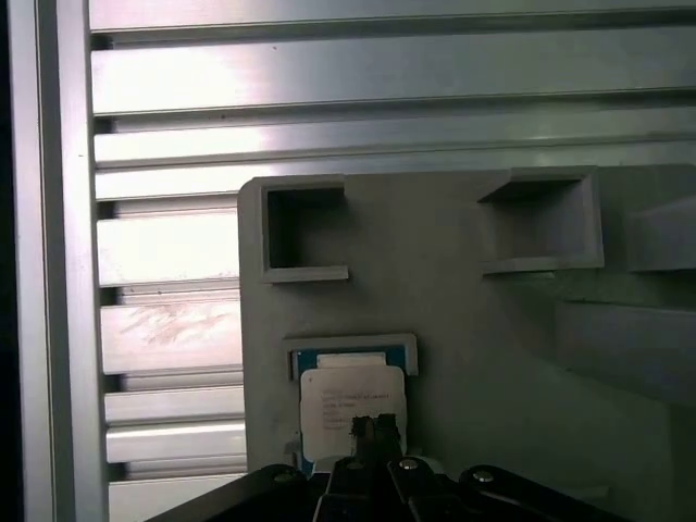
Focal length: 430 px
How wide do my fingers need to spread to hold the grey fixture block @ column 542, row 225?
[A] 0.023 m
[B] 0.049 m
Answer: B
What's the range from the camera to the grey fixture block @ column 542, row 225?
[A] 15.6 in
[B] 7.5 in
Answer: B
